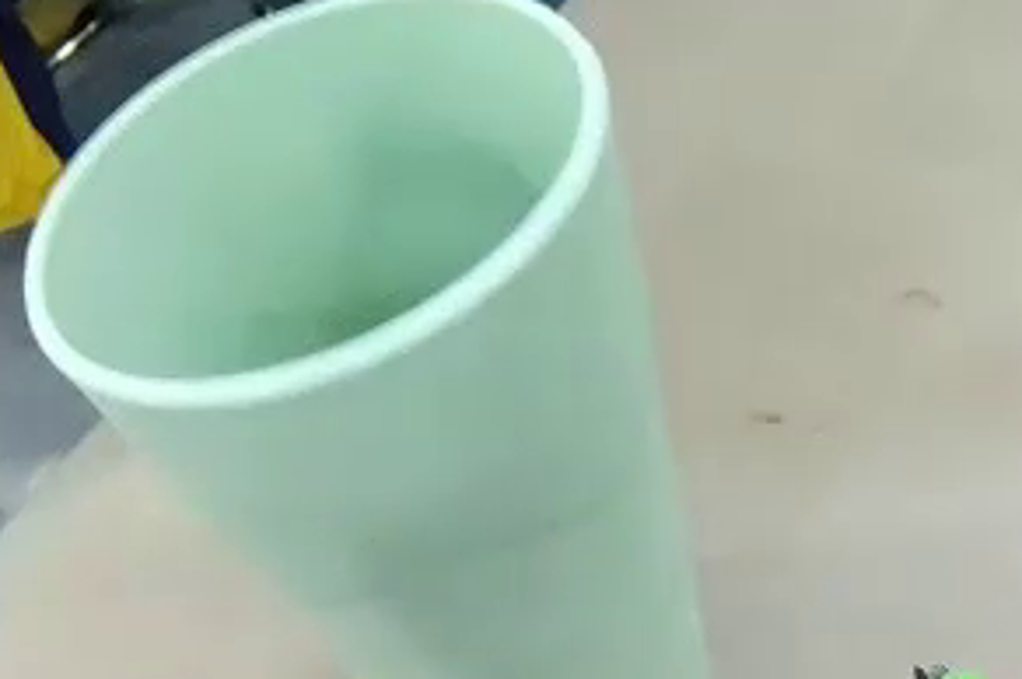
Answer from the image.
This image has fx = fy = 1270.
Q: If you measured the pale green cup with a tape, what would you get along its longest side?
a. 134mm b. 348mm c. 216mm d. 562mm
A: a. 134mm
